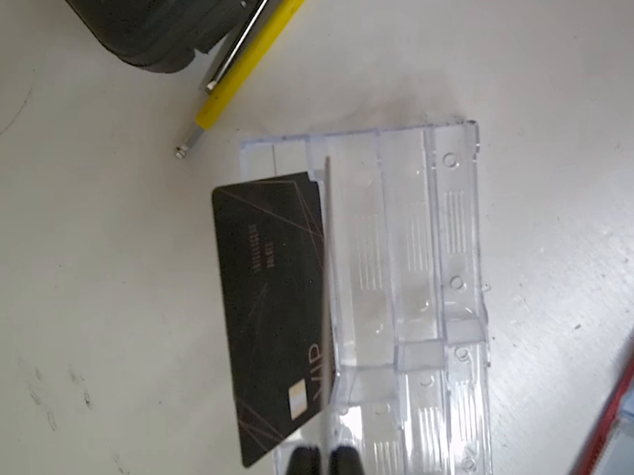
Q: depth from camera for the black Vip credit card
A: 0.163 meters
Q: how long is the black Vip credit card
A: 0.086 meters
